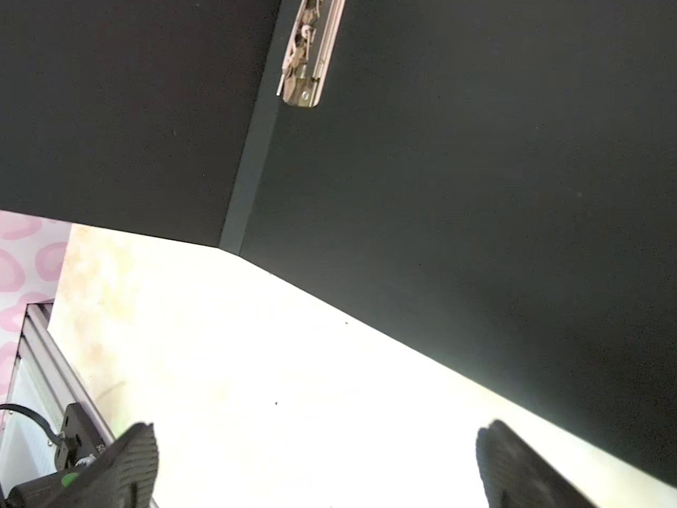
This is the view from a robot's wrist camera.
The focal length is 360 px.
point [234, 493] camera range: 23.7 centimeters
range to point [478, 282]: 16.3 centimeters
point [4, 71] distance from lens: 14.8 centimeters
proximity winner point [473, 31] vs point [199, 71]: point [473, 31]
point [165, 453] z distance from camera: 28.2 centimeters
point [438, 464] range from camera: 16.7 centimeters
